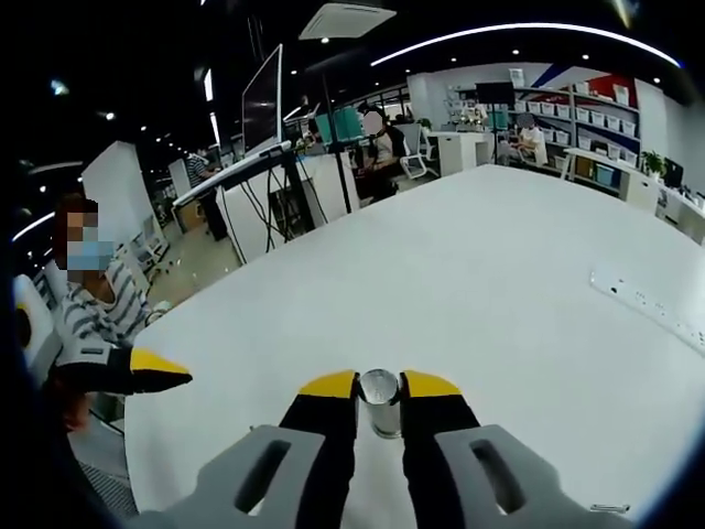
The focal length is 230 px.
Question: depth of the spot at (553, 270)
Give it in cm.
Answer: 22.1 centimetres

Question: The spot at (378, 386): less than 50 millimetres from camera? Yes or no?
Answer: no

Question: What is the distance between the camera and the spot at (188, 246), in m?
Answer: 3.103 metres

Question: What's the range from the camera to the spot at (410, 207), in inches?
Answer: 17.8 inches

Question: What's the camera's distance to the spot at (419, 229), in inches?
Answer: 14.3 inches

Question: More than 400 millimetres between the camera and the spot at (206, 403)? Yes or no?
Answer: no

